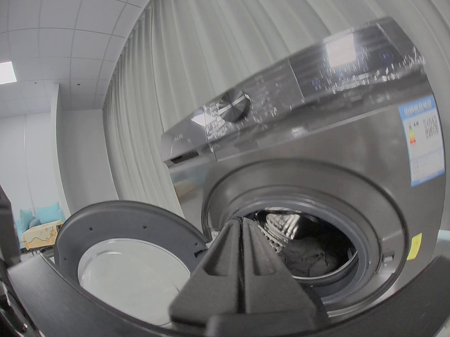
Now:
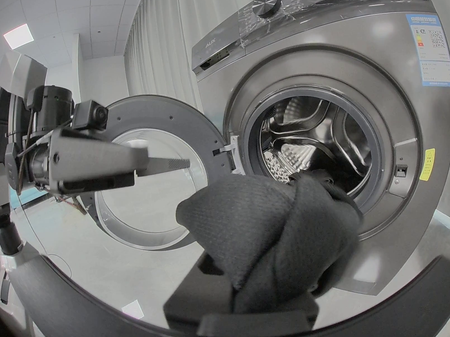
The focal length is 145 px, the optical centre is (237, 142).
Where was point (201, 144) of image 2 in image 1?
[181, 249]
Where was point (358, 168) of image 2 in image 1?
hidden
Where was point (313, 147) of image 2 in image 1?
[298, 216]
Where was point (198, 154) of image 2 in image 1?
[178, 257]
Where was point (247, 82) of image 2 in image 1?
[221, 186]
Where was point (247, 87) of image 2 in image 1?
[221, 190]
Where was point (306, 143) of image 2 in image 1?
[291, 213]
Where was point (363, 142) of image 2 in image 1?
hidden
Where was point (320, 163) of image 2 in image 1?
[308, 231]
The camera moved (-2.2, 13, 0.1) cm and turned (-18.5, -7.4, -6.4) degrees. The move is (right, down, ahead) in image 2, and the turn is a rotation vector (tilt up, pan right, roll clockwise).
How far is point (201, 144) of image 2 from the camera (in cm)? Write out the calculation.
Match in image 1: (181, 249)
Lens distortion: too large to triangulate
Depth ≈ 36.3 cm
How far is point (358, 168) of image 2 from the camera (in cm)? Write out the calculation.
Match in image 1: hidden, so can't triangulate
Depth ≈ 42.2 cm
